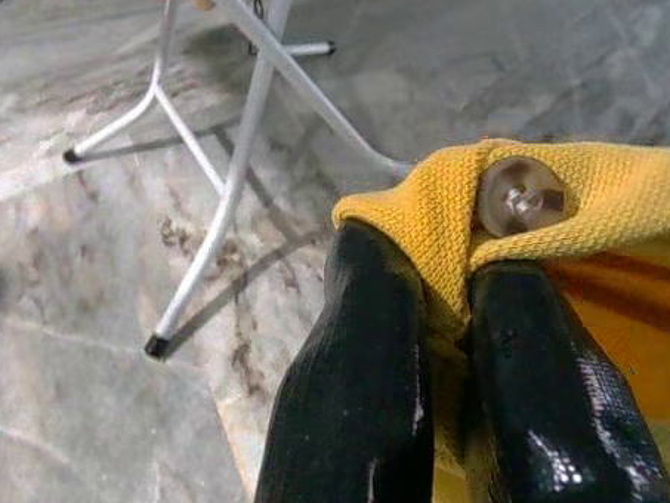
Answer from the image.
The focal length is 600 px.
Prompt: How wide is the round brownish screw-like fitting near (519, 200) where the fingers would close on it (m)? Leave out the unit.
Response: 0.012

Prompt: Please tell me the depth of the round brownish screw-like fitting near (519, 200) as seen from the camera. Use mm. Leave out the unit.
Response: 83

